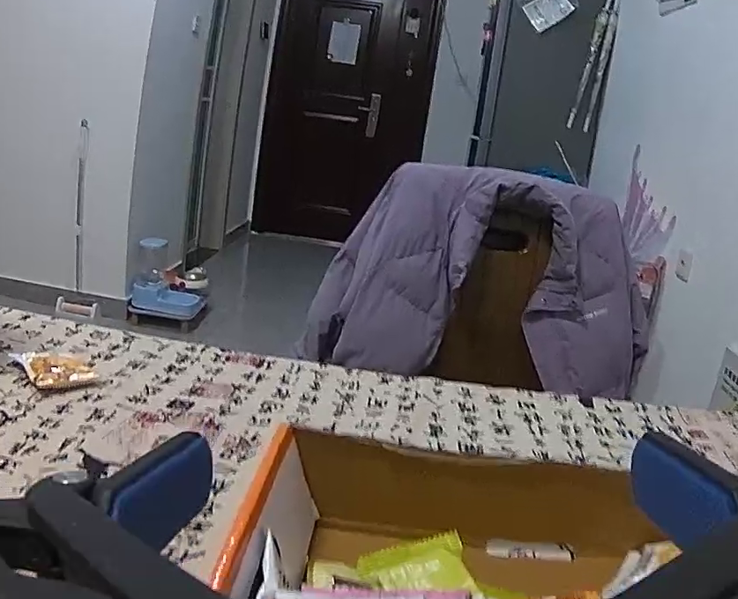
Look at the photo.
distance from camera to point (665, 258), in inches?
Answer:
77.1 inches.
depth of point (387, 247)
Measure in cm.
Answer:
117.4 centimetres.
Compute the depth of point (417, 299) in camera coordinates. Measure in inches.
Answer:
45.7 inches.
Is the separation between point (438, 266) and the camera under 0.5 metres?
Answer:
No.
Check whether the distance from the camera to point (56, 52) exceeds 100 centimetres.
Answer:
Yes.
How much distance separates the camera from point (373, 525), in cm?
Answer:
39.5 centimetres.
